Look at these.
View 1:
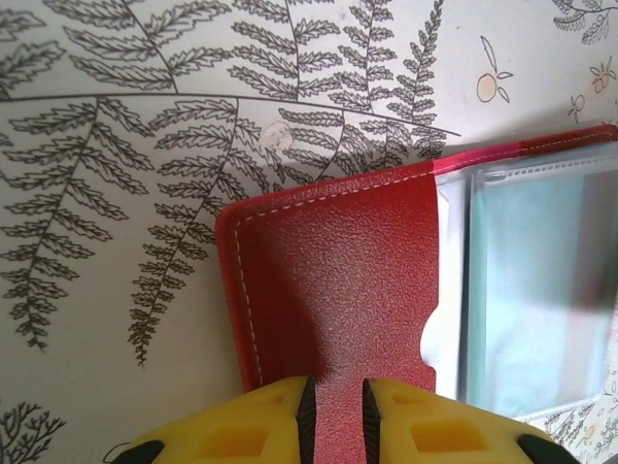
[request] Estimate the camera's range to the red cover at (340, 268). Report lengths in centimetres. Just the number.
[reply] 9.7
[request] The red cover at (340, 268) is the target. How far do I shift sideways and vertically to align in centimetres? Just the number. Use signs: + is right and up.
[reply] (+0.0, +2.5)
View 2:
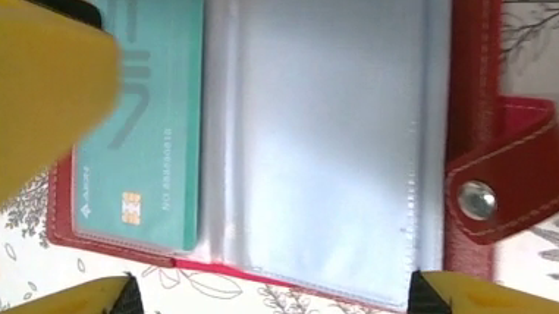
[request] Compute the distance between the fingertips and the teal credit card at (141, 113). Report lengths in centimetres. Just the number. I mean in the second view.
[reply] 11.4
